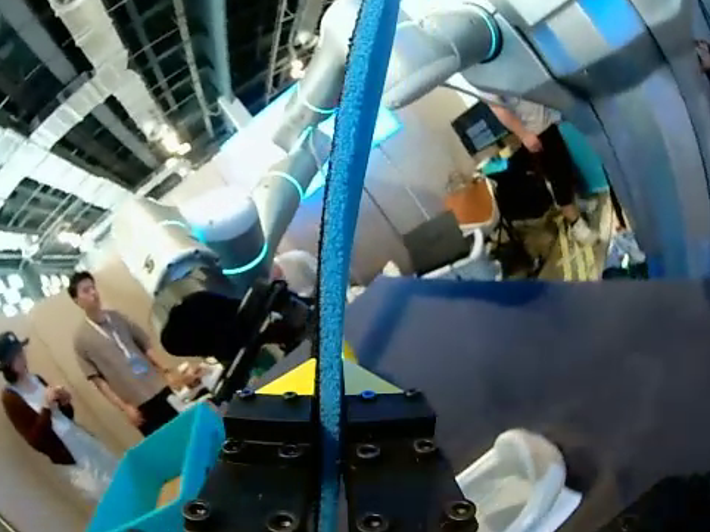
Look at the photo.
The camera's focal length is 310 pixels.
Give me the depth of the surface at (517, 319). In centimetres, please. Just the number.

46.4

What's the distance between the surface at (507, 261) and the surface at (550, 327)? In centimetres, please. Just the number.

182.2

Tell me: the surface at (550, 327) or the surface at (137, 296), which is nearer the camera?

surface at (550, 327)

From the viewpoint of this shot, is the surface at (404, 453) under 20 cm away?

Yes

